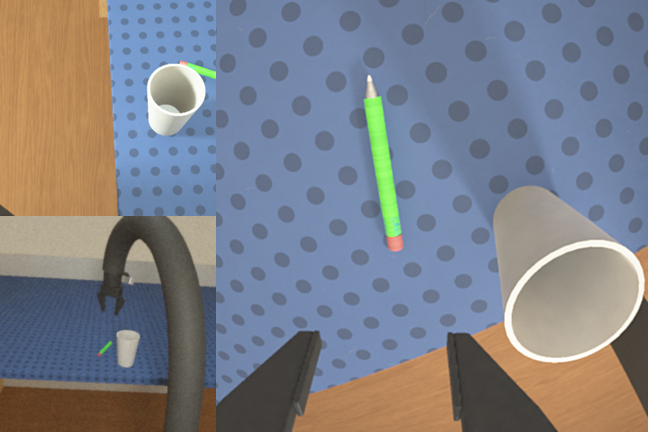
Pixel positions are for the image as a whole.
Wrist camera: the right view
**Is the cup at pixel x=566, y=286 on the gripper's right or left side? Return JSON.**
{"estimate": "right"}

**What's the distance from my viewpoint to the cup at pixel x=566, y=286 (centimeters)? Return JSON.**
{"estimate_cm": 21.8}

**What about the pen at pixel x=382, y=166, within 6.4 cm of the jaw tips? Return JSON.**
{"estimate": false}

